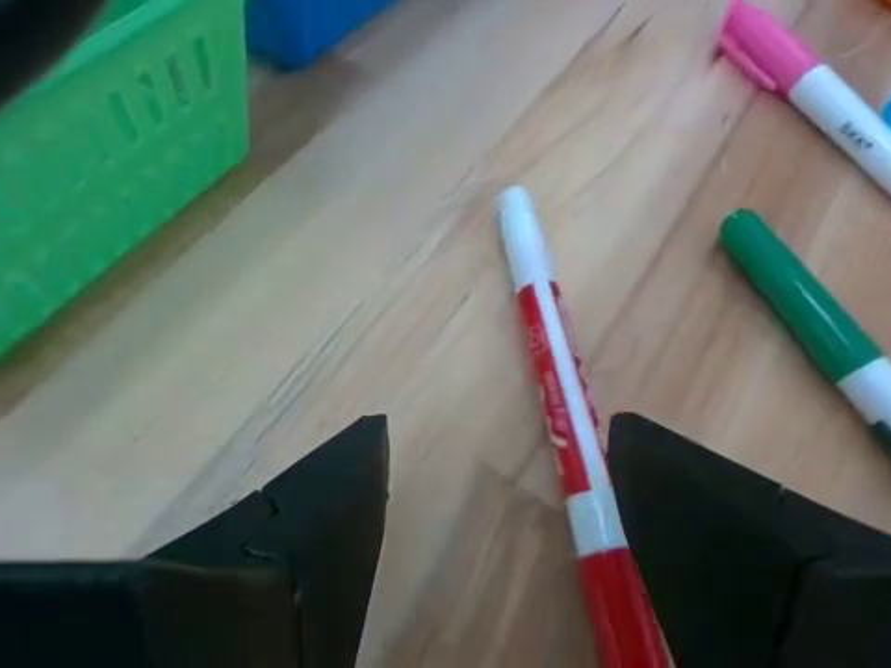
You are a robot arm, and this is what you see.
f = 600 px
(1) Suppose wrapping paper unrolled sideways across the frame reached the red marker at pixel (x=617, y=602) first and the pink marker at pixel (x=761, y=45) second. Which edge, right or left, did it start at?
Solution: Left.
(2) If every pixel's x is replaced by image width minus x, does the pink marker at pixel (x=761, y=45) then sit to the left or right of the red marker at pixel (x=617, y=602)?
Solution: Left.
